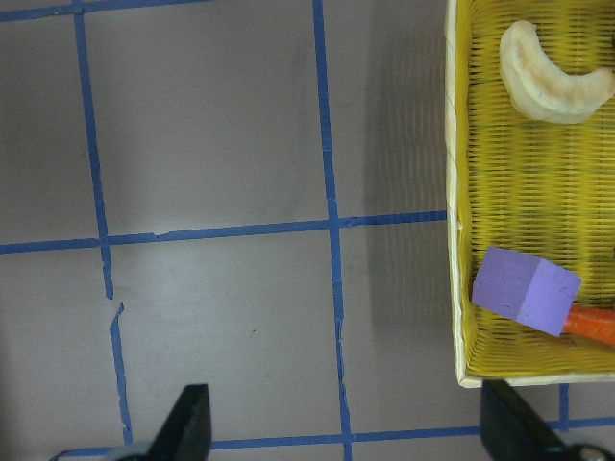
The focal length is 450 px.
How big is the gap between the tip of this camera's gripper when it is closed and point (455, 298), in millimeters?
264

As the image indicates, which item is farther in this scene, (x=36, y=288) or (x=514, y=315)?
(x=36, y=288)

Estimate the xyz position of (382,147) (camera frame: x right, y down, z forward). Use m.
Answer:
(0.076, -0.087, 0.457)

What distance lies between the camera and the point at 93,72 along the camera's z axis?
0.456 metres

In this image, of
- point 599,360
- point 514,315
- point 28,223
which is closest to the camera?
point 514,315

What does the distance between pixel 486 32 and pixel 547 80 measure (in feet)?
0.260

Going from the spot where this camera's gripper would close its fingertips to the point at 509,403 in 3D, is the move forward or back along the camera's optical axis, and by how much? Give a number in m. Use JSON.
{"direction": "back", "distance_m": 0.034}

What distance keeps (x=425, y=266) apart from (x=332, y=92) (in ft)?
0.668

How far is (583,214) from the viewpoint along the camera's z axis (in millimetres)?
455

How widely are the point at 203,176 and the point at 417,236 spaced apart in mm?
232

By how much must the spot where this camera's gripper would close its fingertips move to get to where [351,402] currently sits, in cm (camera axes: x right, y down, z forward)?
(3.4, 12.9, 32.7)

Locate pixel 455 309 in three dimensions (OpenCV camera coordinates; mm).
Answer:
(130, 69, 398)

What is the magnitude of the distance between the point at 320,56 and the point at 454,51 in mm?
132

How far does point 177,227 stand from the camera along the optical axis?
471 mm

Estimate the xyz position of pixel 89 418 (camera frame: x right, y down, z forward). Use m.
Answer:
(-0.245, 0.209, 0.498)

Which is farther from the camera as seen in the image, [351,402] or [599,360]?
[351,402]

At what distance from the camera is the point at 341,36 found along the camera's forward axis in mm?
446

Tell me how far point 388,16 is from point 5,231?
0.460 meters

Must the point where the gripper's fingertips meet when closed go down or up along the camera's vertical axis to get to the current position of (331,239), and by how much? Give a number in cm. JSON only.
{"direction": "up", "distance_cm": 5.0}

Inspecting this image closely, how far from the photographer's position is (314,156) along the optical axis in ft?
1.507

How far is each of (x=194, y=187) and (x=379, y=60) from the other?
0.749 ft

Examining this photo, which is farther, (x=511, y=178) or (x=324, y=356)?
(x=324, y=356)

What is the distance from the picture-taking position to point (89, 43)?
17.82 inches

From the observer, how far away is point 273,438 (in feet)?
1.623

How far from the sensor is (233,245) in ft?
1.548

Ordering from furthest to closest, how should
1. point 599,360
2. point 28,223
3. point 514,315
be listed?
1. point 28,223
2. point 599,360
3. point 514,315

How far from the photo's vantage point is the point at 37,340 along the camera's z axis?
490mm
